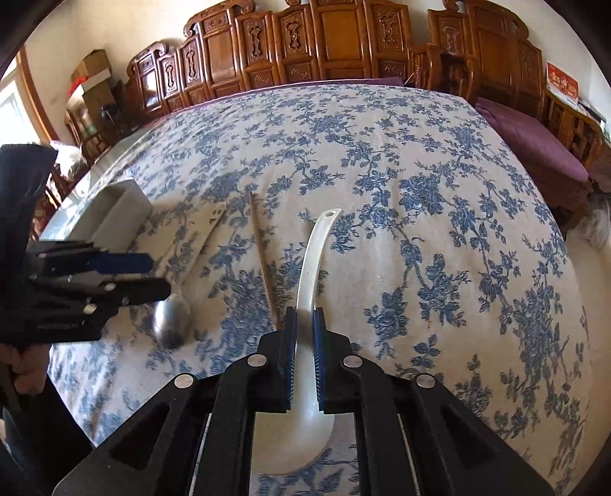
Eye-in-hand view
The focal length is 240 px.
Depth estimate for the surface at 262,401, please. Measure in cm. 6.3 centimetres
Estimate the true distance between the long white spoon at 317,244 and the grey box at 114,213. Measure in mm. 251 millimetres
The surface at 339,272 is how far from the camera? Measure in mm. 175 millimetres
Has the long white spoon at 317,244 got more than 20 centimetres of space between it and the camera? No
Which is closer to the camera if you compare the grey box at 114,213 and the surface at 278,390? The surface at 278,390
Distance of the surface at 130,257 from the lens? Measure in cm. 16.1 centimetres
